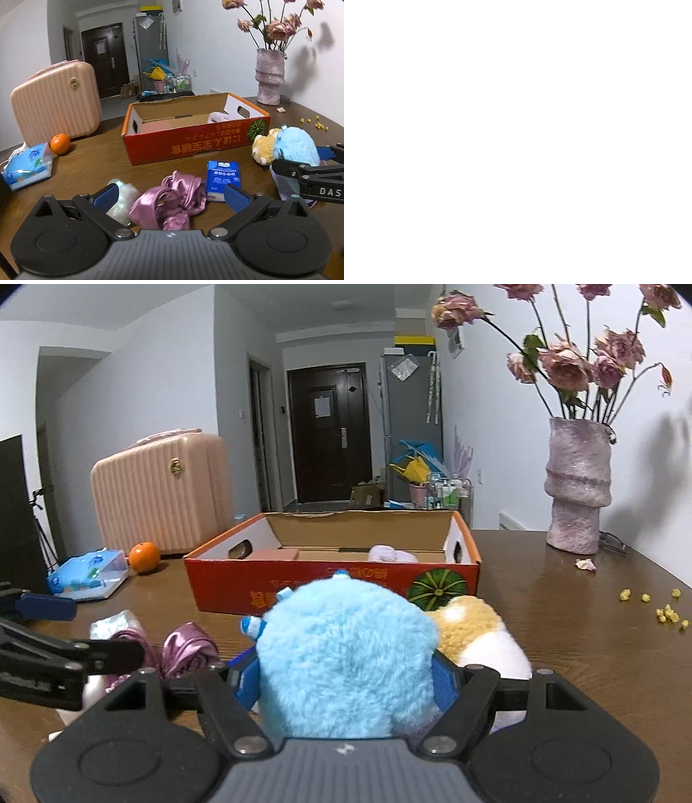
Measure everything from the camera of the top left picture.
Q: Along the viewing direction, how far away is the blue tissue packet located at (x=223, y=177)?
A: Depth: 9.7 inches.
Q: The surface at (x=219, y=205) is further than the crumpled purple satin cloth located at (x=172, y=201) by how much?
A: Depth difference is 1.7 inches.
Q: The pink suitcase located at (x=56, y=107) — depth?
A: Around 15.7 inches.
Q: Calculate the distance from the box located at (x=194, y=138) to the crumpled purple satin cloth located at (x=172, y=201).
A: Roughly 6.5 inches.
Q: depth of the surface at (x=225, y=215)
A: Approximately 8.3 inches.
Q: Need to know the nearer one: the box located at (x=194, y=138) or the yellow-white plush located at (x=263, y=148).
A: Looks like the yellow-white plush.
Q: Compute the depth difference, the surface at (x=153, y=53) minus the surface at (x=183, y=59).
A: Approximately 23.3 inches.
